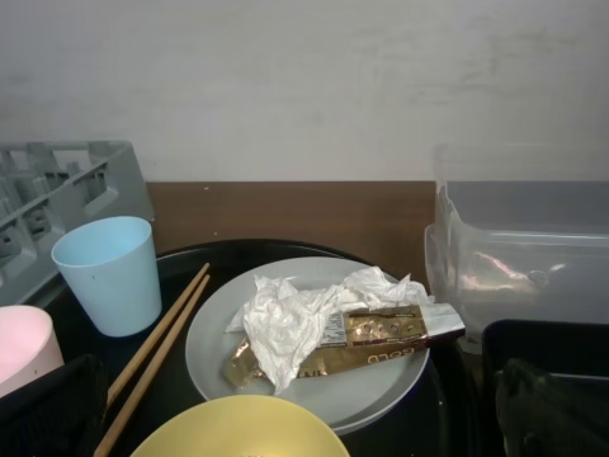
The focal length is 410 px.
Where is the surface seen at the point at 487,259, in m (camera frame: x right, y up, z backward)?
(0.125, -0.021, -0.281)

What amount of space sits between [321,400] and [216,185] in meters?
0.430

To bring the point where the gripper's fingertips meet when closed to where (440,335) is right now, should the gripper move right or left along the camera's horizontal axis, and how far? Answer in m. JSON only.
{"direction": "right", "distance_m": 0.096}

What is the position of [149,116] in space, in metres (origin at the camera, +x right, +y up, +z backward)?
(-0.235, 0.169, -0.617)

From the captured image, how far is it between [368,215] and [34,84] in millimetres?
539

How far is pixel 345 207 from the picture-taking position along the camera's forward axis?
54.9 cm

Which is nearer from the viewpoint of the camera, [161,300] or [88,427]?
[88,427]

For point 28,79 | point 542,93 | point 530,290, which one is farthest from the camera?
point 28,79

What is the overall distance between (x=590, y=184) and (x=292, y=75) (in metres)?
0.425

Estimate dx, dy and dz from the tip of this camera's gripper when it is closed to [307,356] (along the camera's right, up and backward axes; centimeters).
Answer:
(0.3, -5.5, -19.6)

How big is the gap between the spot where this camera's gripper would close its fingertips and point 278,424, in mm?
164

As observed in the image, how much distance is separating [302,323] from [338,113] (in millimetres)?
361

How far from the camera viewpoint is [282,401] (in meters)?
0.238

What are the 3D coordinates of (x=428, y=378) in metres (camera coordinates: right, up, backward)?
(0.088, -0.107, -0.292)

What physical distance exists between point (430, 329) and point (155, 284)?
23.2 cm

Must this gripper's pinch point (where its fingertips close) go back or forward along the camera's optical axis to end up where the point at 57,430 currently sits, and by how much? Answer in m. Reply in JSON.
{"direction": "back", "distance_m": 0.018}

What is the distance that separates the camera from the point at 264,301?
0.326 metres

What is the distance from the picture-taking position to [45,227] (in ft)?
1.285

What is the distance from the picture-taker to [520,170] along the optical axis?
0.582 metres

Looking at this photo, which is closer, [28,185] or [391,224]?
[391,224]

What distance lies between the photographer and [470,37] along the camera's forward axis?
511 mm

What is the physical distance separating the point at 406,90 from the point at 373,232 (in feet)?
0.681

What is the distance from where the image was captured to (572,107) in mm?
534

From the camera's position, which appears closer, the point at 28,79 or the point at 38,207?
the point at 38,207

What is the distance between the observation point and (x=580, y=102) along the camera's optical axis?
1.741 ft

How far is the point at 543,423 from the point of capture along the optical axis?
0.077m

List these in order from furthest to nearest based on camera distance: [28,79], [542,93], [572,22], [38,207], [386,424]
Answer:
[28,79]
[542,93]
[572,22]
[38,207]
[386,424]
